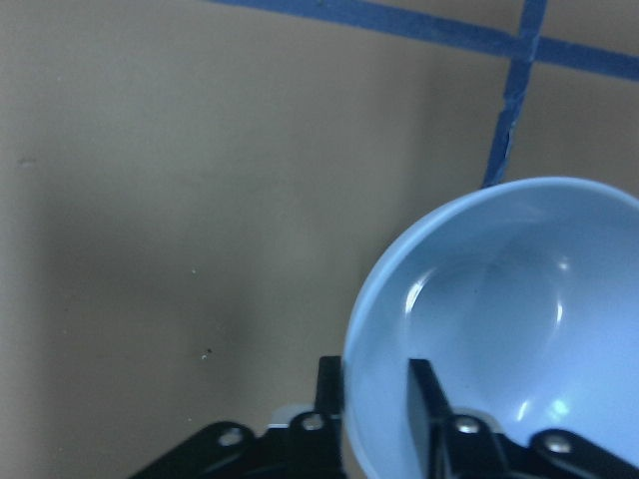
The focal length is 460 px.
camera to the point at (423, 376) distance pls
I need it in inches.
approximately 5.8 in
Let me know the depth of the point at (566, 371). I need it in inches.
approximately 8.1 in
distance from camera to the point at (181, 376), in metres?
approximately 0.231 m
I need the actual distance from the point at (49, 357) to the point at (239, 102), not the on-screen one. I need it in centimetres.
approximately 15.0 cm
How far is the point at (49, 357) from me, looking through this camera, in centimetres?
approximately 22.0 cm
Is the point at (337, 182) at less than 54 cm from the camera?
yes
